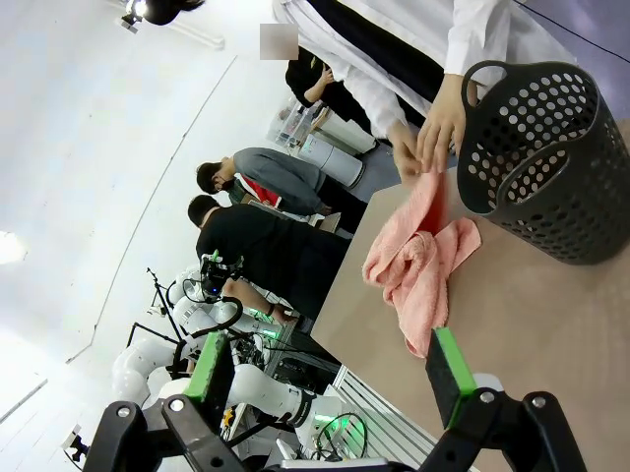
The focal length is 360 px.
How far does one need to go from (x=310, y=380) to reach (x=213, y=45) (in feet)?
11.87

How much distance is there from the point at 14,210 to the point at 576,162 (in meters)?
4.46

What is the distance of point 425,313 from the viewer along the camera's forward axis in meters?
0.66

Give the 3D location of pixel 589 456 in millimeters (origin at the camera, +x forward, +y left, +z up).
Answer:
(273, -323, -254)

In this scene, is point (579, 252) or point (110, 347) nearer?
point (579, 252)

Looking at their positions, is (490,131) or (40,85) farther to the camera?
(40,85)

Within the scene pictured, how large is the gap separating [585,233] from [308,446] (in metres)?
1.03

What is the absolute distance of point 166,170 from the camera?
3508 millimetres

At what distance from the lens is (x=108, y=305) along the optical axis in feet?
11.04

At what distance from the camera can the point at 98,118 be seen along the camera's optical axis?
125.58 inches

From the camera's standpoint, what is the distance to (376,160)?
13.427 ft

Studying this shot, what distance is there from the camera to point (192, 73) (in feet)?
11.48

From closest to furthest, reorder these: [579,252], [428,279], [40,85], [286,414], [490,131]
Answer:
[579,252] → [490,131] → [428,279] → [286,414] → [40,85]

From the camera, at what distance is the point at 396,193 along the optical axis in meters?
1.15

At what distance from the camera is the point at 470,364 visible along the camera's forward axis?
1.788 feet

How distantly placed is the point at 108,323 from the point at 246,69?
10.615 feet

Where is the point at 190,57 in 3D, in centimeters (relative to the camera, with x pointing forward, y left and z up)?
(347.4, 142.9, 210.0)

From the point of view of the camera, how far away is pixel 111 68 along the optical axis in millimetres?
3169

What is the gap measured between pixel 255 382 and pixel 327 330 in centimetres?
29.7

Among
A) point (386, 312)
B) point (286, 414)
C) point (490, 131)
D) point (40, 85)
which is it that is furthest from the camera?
point (40, 85)

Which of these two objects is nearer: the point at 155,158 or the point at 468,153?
the point at 468,153

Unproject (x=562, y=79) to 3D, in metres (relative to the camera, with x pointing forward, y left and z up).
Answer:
(0.361, -0.331, 0.221)

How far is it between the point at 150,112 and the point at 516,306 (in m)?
3.89
